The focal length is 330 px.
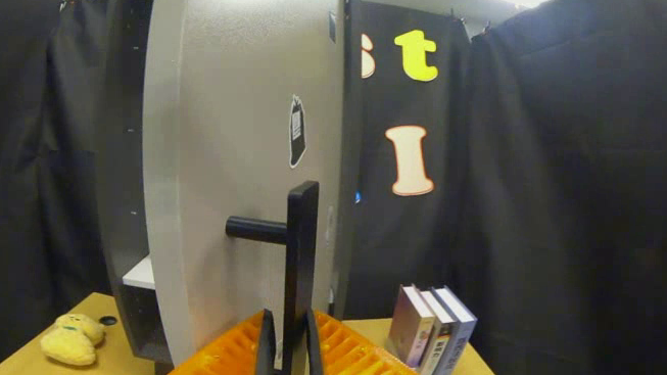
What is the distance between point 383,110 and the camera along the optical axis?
4.609 ft

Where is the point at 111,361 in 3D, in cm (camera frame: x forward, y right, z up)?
(53.5, -48.1, -46.7)

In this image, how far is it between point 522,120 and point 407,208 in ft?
2.113

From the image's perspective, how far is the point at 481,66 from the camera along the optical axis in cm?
143.3

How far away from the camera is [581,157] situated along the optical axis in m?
0.850

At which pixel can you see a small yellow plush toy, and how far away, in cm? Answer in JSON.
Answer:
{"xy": [73, 339], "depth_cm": 49.6}

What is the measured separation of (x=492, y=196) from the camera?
1276 mm

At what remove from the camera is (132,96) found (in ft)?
1.534

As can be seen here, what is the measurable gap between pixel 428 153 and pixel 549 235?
0.686 meters

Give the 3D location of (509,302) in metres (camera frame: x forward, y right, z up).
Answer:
(1.049, 0.659, -0.490)

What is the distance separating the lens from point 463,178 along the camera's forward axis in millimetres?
1480

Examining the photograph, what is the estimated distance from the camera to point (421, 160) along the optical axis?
1.441 meters

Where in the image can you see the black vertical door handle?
(299,271)

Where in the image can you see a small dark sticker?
[297,131]

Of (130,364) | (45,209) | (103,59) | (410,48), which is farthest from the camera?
(410,48)

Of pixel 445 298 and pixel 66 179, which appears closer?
pixel 445 298

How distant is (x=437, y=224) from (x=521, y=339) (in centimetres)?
69.5

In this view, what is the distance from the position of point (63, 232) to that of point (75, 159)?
0.296 meters

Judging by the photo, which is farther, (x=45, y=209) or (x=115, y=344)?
(x=45, y=209)

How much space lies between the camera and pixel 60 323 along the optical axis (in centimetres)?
53.9
